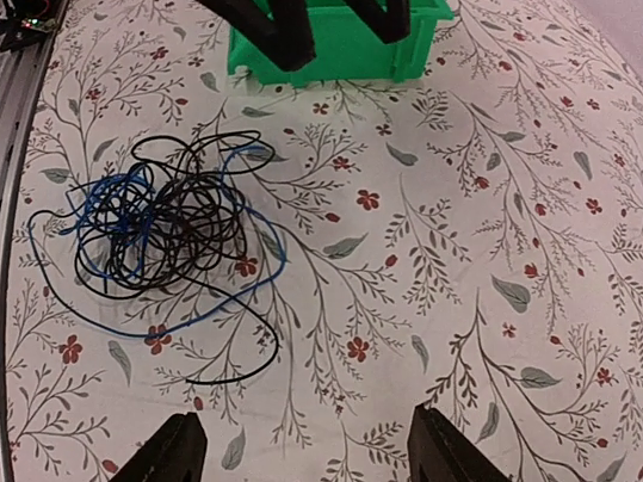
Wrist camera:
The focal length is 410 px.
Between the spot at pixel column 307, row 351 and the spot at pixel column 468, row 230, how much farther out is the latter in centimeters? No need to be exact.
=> 4 cm
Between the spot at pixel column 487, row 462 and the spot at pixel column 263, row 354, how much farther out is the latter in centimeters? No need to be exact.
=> 17 cm
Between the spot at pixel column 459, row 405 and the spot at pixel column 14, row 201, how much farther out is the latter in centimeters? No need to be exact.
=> 5 cm
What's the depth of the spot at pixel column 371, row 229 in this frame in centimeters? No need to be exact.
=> 27 cm
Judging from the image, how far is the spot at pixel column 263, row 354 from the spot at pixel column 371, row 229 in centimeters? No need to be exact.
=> 11 cm
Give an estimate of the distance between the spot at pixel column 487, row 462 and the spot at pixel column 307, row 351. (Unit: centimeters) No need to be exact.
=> 17 cm
